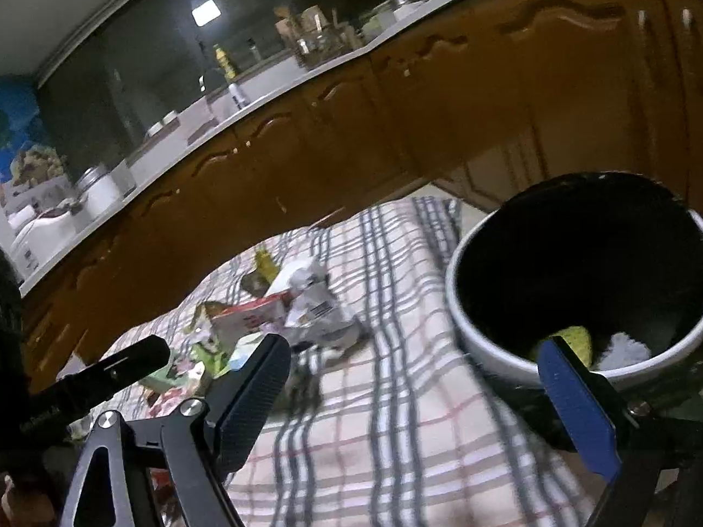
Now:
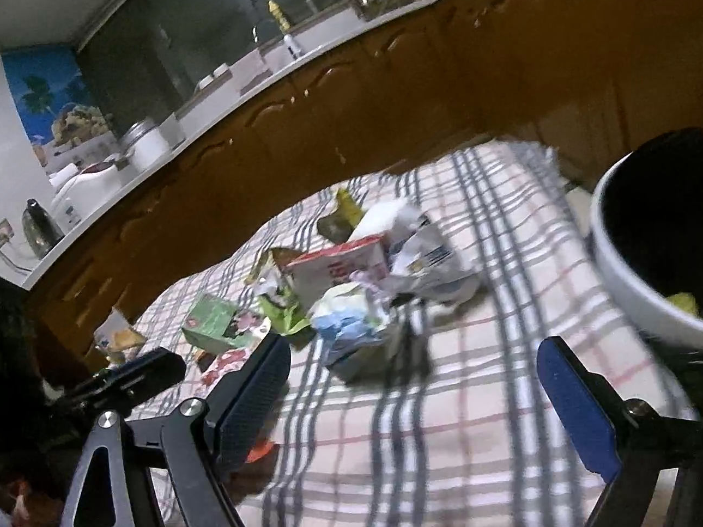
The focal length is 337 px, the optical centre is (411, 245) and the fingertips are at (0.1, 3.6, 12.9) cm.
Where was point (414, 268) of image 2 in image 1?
[303, 321]
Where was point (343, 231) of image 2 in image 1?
[264, 286]
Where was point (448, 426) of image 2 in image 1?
[326, 445]
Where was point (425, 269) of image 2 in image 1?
[311, 321]
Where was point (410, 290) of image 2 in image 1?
[300, 339]
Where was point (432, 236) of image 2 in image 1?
[317, 294]
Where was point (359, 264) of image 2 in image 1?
[268, 317]
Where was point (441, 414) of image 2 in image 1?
[322, 436]
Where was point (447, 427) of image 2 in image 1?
[325, 446]
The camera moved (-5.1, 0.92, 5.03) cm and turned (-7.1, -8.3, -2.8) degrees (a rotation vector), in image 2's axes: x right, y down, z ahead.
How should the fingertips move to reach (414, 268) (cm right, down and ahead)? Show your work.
Same point in image 1: (303, 321)
Lens distortion: too large to triangulate
Depth by eye ≈ 21.2 cm
Right of the camera = (x - centre x) × depth / focal length = (414 - 411) × 21.2 / 337 = 0.2 cm
Down from the camera = (y - centre y) × depth / focal length = (268 - 245) × 21.2 / 337 = 1.4 cm
Offset = (right, down, depth) - fingertips = (0.2, 1.4, 21.2) - (0.1, 3.6, 12.9) = (0.1, -2.2, 8.3) cm
Between the fingers? no
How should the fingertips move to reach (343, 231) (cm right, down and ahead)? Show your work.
Same point in image 1: (264, 286)
Lens distortion: too large to triangulate
Depth by eye ≈ 34.6 cm
Right of the camera = (x - centre x) × depth / focal length = (343 - 411) × 34.6 / 337 = -7.0 cm
Down from the camera = (y - centre y) × depth / focal length = (231 - 245) × 34.6 / 337 = -1.4 cm
Offset = (right, down, depth) - fingertips = (-7.0, -1.4, 34.6) - (0.1, 3.6, 12.9) = (-7.1, -5.0, 21.7) cm
Between the fingers? no
